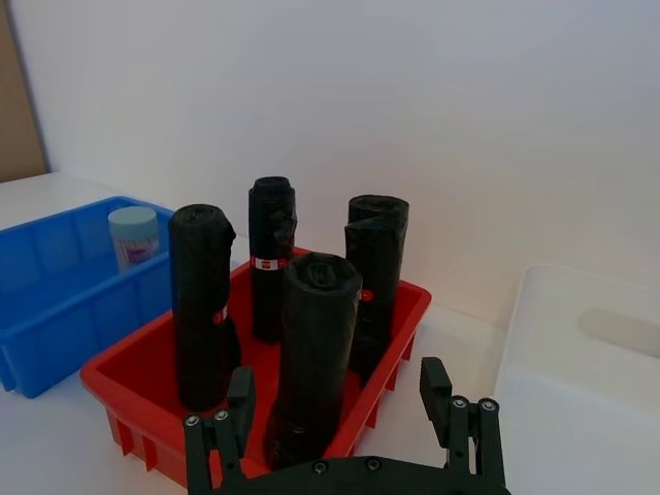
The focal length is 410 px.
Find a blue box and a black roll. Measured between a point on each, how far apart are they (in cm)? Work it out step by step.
Blue box: pixel (69, 304), depth ≈ 32.3 cm
Black roll: pixel (207, 350), depth ≈ 29.6 cm
Difference across the image ≈ 12.3 cm
Depth difference = 32.3 - 29.6 = 2.7 cm
Distance = √(difference across the image² + depth difference²) = √(12.3² + 2.7²) = 12.6 cm
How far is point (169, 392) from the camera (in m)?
0.326
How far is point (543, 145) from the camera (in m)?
0.377
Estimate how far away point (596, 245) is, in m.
0.387
